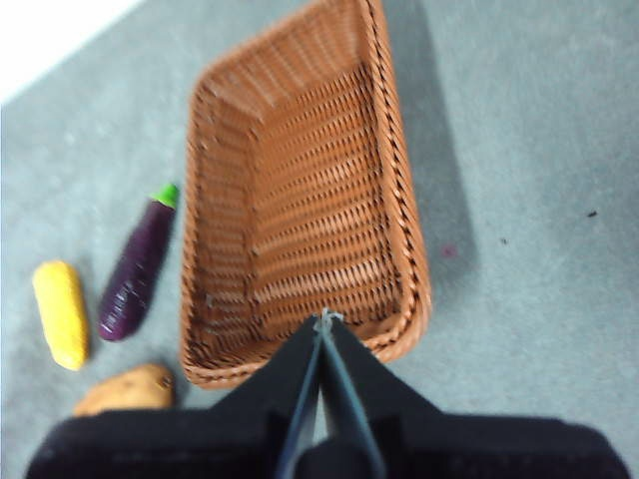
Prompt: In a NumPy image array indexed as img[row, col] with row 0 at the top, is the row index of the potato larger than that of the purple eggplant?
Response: yes

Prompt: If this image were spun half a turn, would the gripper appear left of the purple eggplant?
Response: yes

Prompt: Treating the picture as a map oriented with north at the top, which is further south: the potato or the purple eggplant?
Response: the potato

